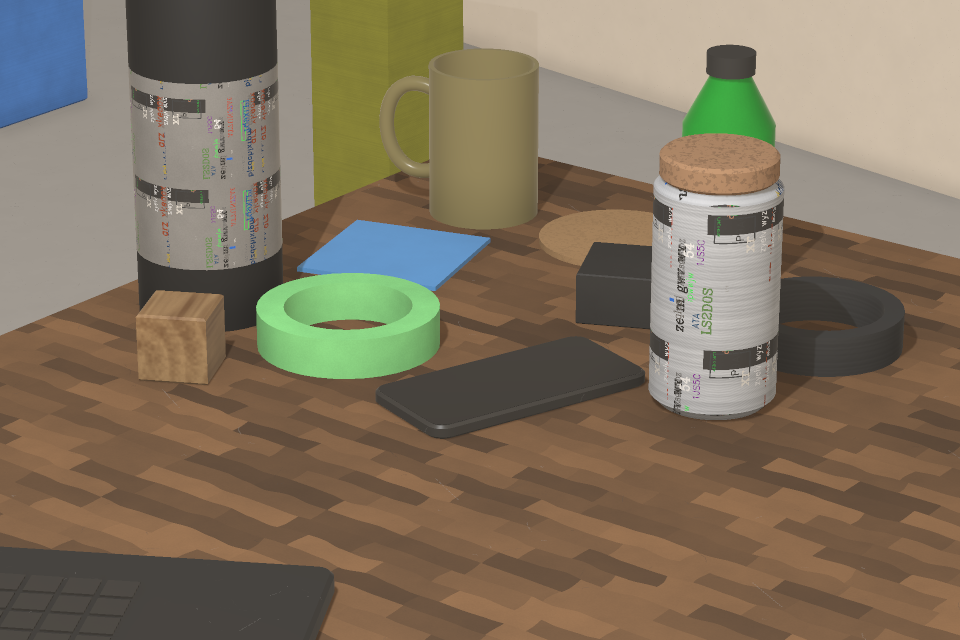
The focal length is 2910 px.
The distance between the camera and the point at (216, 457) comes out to 1.57 m.
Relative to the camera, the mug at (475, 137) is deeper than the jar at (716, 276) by 0.30 m.
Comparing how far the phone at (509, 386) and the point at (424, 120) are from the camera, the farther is the point at (424, 120).
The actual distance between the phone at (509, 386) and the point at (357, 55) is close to 1.93 m.
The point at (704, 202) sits 1.57 m from the camera.
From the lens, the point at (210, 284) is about 1.73 m away.
